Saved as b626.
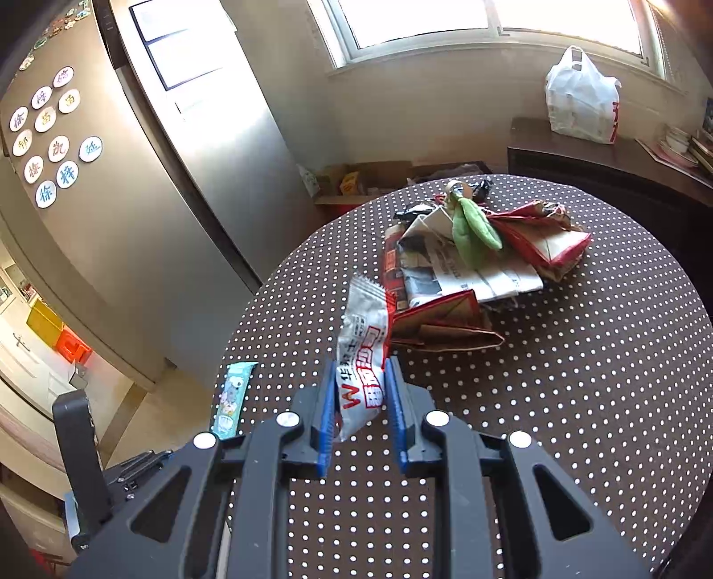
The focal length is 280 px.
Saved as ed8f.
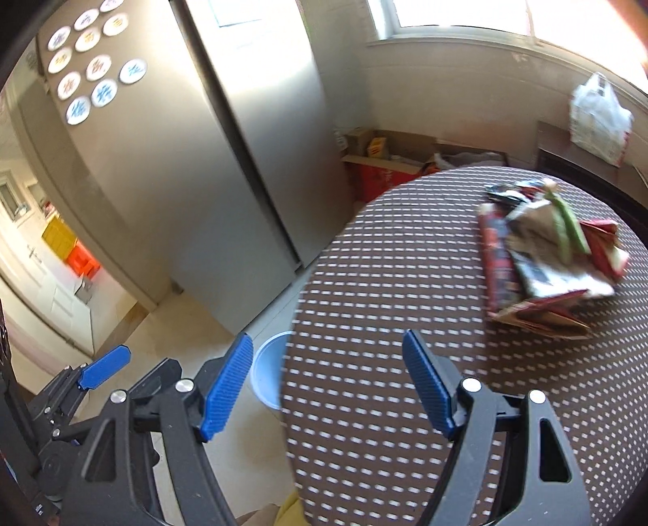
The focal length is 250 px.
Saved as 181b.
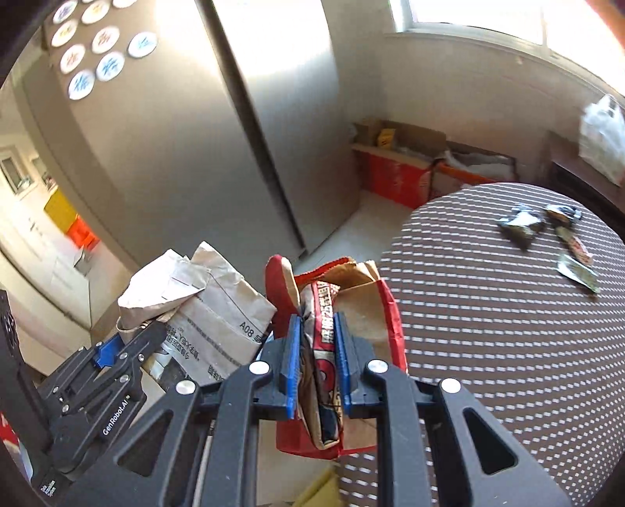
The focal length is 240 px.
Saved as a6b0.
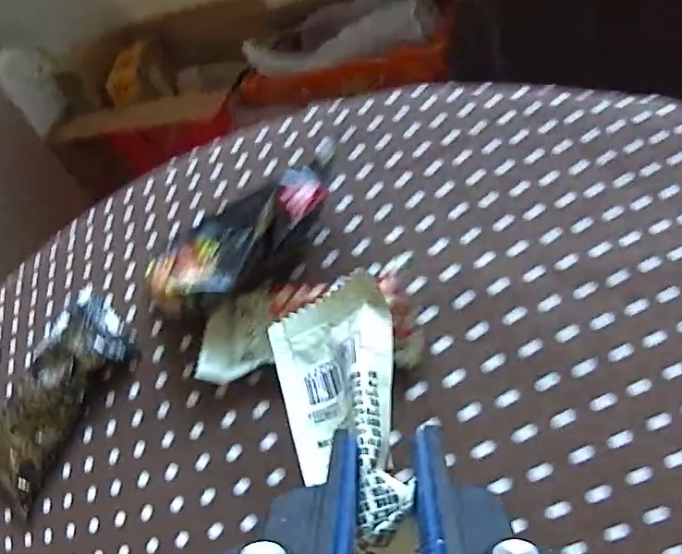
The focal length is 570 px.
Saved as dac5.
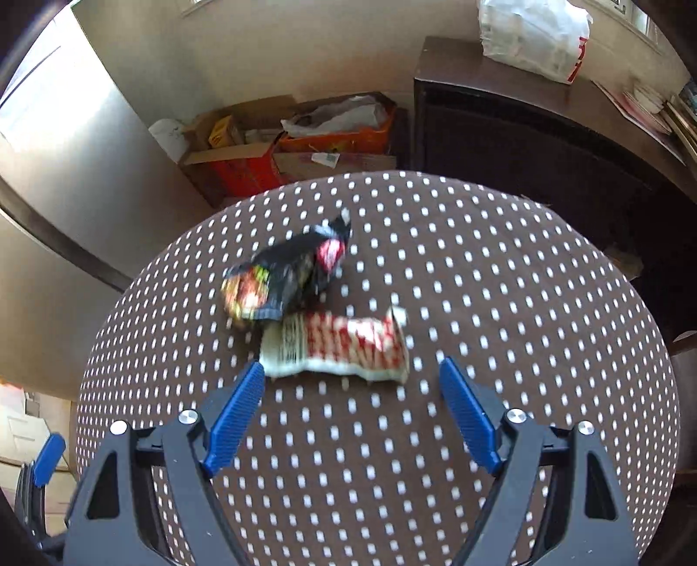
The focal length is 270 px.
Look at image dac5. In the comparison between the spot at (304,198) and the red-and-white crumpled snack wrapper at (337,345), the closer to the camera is the red-and-white crumpled snack wrapper at (337,345).
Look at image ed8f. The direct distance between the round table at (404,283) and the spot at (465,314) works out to 6.6 centimeters.
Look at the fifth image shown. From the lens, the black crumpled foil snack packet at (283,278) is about 13.1 centimeters away.
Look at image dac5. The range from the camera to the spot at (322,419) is 12.0 centimeters.
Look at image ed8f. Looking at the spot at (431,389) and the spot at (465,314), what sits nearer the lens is the spot at (431,389).
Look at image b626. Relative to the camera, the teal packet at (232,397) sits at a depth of 23.7 centimeters.
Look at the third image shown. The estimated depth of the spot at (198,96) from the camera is 48.3 centimeters.
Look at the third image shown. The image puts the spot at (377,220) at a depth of 126.4 centimeters.
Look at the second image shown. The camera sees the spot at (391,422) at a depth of 15.4 centimeters.
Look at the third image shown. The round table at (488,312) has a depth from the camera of 18.1 centimeters.
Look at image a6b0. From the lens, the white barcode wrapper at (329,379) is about 14.4 centimeters away.
